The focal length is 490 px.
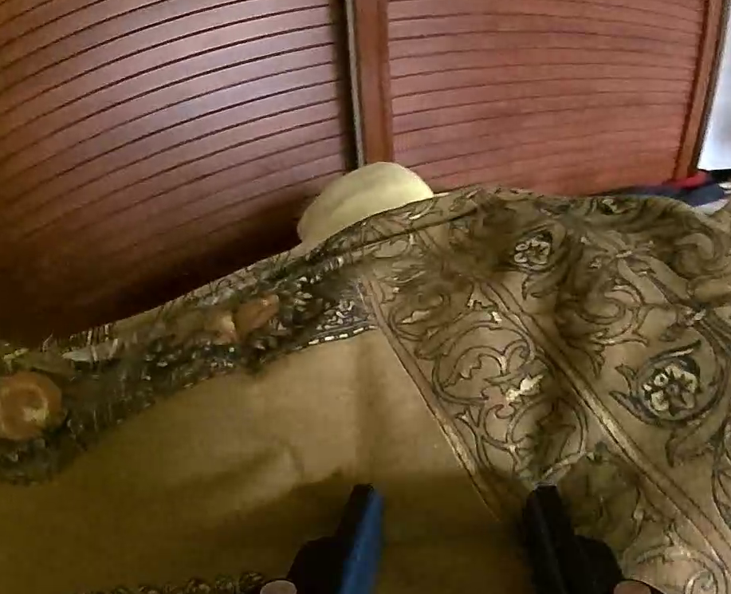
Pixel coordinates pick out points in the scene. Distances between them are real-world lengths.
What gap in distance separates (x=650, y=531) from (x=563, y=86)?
0.71 metres

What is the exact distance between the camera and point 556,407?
0.460 ft

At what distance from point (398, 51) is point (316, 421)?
1.723 feet

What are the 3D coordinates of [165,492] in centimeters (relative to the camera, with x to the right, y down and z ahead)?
(-6.6, 5.9, 14.3)

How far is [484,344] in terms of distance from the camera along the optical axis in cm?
16.6

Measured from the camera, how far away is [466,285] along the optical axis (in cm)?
19.2

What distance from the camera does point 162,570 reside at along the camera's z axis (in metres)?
0.12

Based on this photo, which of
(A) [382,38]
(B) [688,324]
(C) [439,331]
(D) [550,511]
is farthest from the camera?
(A) [382,38]

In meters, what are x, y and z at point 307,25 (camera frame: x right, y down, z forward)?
(-0.079, -0.320, 0.524)

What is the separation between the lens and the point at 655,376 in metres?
0.13

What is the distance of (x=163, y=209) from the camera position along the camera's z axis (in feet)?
1.93

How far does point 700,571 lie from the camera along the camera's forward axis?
9.0 centimetres

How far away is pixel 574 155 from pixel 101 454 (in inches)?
30.39

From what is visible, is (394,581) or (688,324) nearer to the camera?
(394,581)

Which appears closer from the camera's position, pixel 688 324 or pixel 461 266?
pixel 688 324

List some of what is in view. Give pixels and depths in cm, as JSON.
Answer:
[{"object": "cloth", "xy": [266, 438], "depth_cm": 15.5}]

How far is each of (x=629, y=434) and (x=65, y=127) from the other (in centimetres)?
60.5

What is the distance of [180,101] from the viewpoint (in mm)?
530
